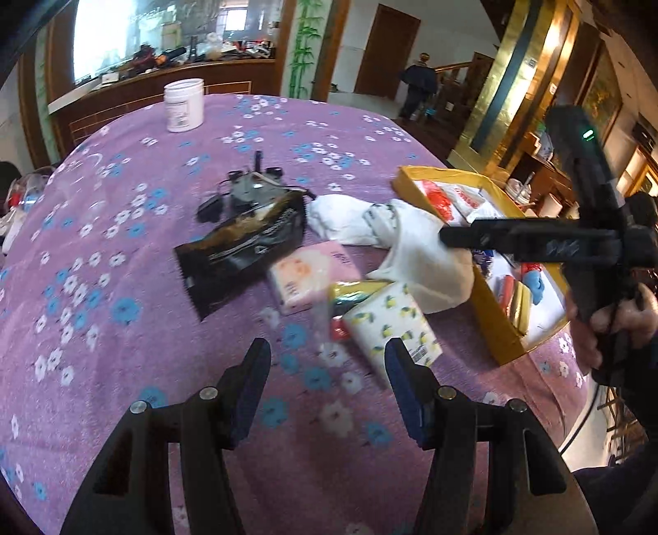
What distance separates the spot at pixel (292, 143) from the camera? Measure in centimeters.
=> 42.2 cm
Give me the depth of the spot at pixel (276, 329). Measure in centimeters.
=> 20.4 cm
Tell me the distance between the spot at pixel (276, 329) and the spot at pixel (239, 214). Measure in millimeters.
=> 105 mm
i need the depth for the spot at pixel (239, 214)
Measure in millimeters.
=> 209 mm
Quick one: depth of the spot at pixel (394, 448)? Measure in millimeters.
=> 158 mm
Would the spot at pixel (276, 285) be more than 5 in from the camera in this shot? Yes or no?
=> yes
